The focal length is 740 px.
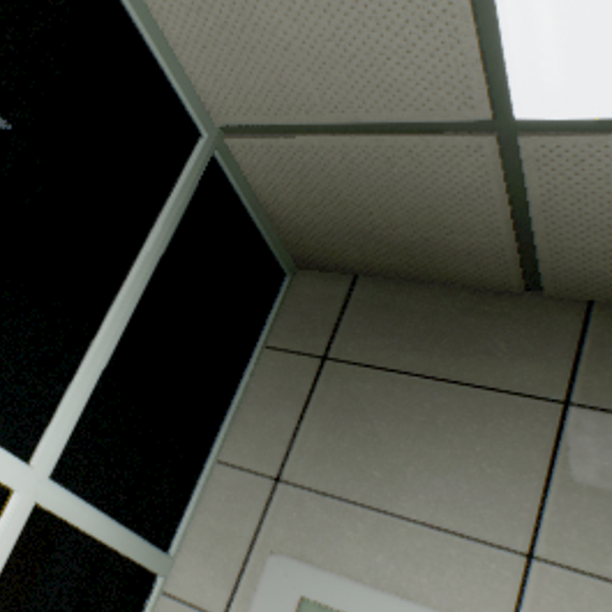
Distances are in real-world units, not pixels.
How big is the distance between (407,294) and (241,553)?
1.11m

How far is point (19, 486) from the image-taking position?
1.83m

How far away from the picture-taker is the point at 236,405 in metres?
2.77

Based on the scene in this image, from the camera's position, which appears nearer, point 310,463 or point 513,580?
point 513,580

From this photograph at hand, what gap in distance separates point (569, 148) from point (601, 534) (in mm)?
1055

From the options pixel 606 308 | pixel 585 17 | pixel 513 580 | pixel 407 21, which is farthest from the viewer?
pixel 606 308

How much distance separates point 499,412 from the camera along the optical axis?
2.48 meters

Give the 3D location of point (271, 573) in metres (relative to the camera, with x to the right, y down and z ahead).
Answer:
(-0.13, 0.86, 2.37)

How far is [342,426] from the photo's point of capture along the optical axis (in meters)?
2.61

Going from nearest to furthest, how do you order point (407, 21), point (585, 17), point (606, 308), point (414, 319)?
point (585, 17)
point (407, 21)
point (606, 308)
point (414, 319)

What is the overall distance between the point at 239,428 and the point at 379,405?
0.52m

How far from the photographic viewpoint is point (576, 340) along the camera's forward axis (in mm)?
2535

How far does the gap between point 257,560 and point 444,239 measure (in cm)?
123

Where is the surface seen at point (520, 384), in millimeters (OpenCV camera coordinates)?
(660, 252, 2508)

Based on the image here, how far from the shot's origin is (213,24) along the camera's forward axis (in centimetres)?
203

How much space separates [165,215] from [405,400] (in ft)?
3.38

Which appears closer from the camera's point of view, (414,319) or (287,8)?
(287,8)

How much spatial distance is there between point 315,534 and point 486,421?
0.65 m

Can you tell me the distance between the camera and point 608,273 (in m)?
2.44

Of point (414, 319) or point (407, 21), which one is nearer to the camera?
point (407, 21)

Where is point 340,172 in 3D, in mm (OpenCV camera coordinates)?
(92, -429, 2422)

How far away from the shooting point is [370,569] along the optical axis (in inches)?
91.4

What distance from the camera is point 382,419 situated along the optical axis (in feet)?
8.48
